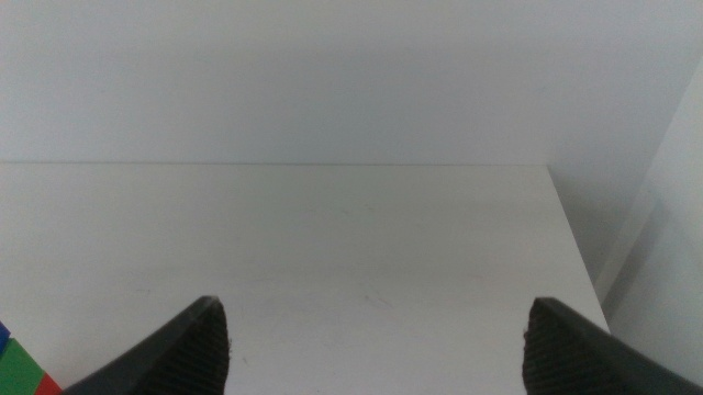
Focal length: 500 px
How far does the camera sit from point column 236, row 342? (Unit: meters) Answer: Roughly 0.472 m from the viewpoint.
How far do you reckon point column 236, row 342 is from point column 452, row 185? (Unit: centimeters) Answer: Looks like 32.7 cm.
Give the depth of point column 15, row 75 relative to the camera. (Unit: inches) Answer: Maybe 24.0 in.
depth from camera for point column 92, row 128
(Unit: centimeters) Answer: 65.5 cm from the camera.
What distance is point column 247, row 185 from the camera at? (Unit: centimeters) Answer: I'd estimate 64.6 cm.
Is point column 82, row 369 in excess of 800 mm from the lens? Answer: no
